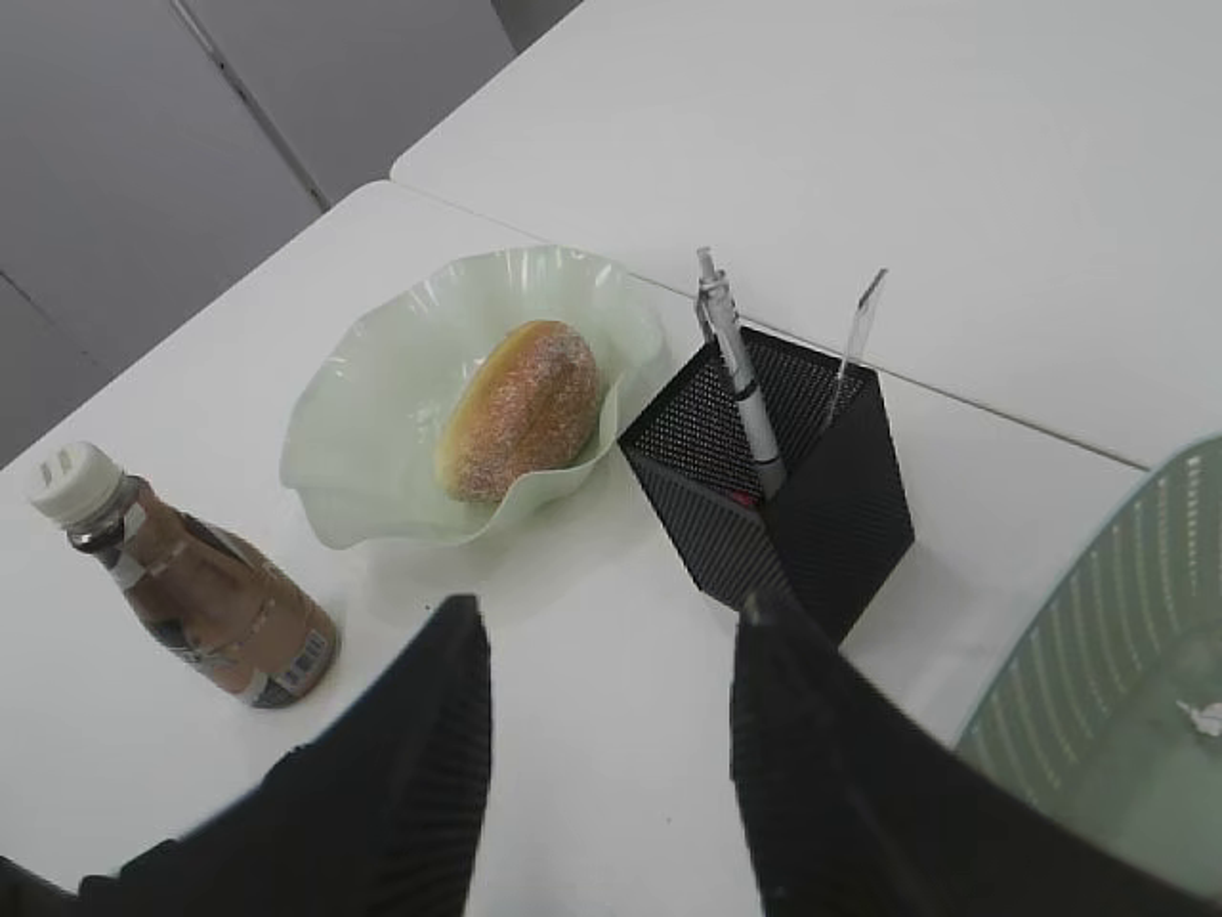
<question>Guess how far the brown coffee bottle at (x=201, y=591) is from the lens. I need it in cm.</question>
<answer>Roughly 41.4cm.</answer>
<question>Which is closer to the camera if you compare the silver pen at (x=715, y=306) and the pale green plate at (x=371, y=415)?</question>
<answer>the silver pen</answer>
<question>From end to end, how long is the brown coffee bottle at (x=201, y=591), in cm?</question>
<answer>Somewhere around 16.4cm.</answer>
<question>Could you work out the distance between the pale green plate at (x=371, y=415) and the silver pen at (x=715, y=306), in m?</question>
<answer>Approximately 0.276m.</answer>
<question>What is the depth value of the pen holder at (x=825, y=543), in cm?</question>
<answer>34.9cm or so.</answer>
